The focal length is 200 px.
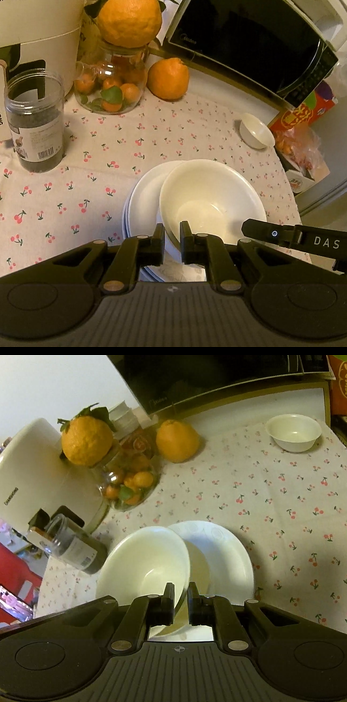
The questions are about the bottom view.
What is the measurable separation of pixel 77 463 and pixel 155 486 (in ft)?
0.566

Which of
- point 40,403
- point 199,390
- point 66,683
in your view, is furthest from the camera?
point 40,403

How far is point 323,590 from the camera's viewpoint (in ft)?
0.580

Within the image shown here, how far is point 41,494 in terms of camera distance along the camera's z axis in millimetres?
335

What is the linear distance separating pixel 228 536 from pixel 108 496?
31.8 cm

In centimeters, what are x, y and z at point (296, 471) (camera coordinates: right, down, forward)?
(21.1, -10.2, 28.7)

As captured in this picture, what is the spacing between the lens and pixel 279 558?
22.8cm

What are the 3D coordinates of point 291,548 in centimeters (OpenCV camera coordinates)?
(15.4, 2.5, 22.7)

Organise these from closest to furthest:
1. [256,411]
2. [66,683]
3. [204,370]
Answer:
[66,683] < [204,370] < [256,411]

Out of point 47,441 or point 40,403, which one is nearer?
point 47,441

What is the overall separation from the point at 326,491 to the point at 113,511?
435 mm

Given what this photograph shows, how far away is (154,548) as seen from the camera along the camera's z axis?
0.195 m

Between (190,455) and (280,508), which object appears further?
(190,455)

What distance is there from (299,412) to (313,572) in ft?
1.401

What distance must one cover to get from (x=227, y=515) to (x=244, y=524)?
0.110 feet

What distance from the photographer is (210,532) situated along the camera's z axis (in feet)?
0.805

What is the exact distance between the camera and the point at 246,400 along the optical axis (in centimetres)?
38.4

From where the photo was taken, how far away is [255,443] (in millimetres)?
372

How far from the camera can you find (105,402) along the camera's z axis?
0.455 meters

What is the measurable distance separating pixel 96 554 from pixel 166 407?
1.120 ft

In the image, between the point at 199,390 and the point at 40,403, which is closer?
the point at 199,390

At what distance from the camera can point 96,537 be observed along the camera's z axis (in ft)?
1.416

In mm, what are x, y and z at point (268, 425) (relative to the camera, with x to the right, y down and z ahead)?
(184, -208, 325)
